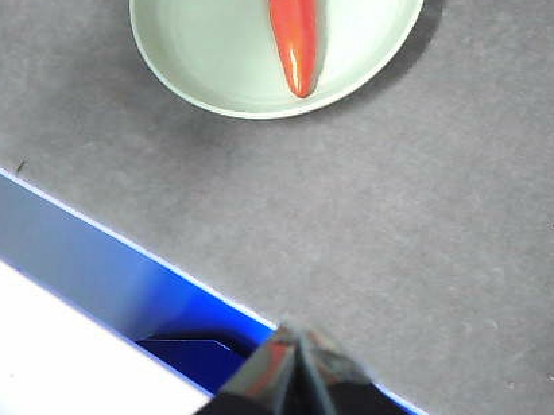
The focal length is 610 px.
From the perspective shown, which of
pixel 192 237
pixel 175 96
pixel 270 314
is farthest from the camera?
pixel 175 96

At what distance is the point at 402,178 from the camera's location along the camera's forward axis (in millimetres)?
360

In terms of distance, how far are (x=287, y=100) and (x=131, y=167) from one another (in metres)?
0.111

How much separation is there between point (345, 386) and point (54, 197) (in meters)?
0.347

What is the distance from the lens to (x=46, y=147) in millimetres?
419

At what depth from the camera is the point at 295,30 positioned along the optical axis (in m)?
0.376

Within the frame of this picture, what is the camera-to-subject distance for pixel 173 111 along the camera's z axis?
0.407 metres

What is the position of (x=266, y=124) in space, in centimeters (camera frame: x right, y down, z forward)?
(-0.7, -5.3, 39.1)

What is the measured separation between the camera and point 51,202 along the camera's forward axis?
1.327ft

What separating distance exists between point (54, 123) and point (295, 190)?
177 millimetres

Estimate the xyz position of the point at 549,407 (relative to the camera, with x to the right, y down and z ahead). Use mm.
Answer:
(139, 103, 306)

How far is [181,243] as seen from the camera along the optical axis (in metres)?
0.378

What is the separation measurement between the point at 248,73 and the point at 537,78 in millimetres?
179

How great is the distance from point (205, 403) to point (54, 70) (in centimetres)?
39.3

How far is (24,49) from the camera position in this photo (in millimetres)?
448

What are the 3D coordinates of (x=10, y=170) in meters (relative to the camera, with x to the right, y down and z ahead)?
(-0.180, -0.025, 0.419)

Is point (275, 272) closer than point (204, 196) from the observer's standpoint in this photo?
Yes

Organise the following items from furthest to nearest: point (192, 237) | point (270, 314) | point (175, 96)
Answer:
point (175, 96) > point (192, 237) > point (270, 314)

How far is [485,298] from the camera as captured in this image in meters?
0.329

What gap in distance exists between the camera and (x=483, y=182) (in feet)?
1.145

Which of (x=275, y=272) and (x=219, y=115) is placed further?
(x=219, y=115)

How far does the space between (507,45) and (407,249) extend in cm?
14.3

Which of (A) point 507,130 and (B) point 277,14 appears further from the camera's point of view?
(B) point 277,14
